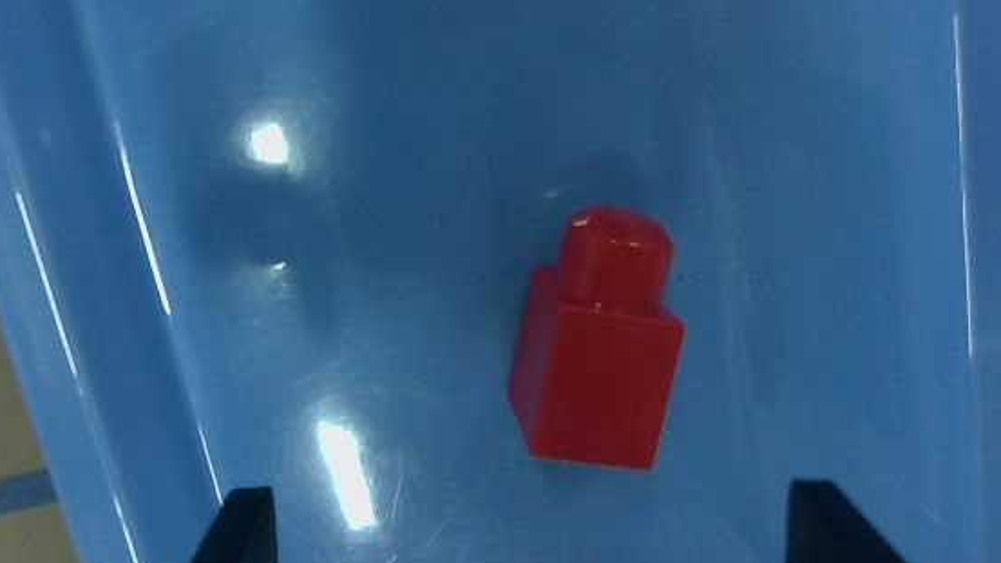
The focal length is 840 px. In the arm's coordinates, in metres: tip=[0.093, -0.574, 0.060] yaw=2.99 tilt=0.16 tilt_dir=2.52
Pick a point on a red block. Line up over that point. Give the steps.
Red block: pixel (594, 362)
Where the gripper would land: (476, 375)
Gap right in the picture ≈ 0.023 m
Gap up in the picture ≈ 0.014 m
Picture right, in the arm's axes = (cos(yaw), sin(yaw)) = (cos(2.99), sin(2.99)) = (-0.989, 0.151)
Picture up, in the arm's axes = (-sin(yaw), cos(yaw)) = (-0.151, -0.989)
Move = gap right × picture right + gap up × picture up = 0.023 × (-0.989, 0.151) + 0.014 × (-0.151, -0.989) = (-0.025, -0.010) m
Target = tip + move = (0.093, -0.574) + (-0.025, -0.010) = (0.068, -0.584) m
Distance to move = √((-0.025)² + (-0.010)²) = 0.027 m
Lined up before moving (within 0.02 m)? 0.027 ≥ 0.02, so no
